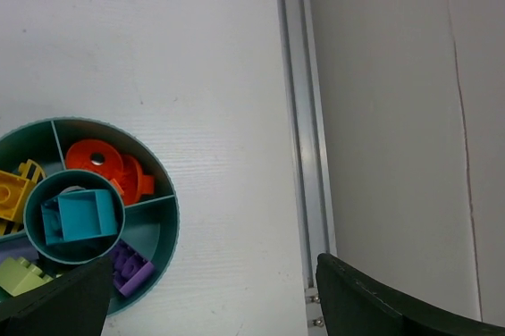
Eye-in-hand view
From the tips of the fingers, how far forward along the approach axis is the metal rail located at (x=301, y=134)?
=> Only counting the approach direction, the metal rail located at (x=301, y=134) is forward of the fingertip plane by 28.5 cm.
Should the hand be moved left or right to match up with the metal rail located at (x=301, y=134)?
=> To grasp the metal rail located at (x=301, y=134), the jaws have to slide right.
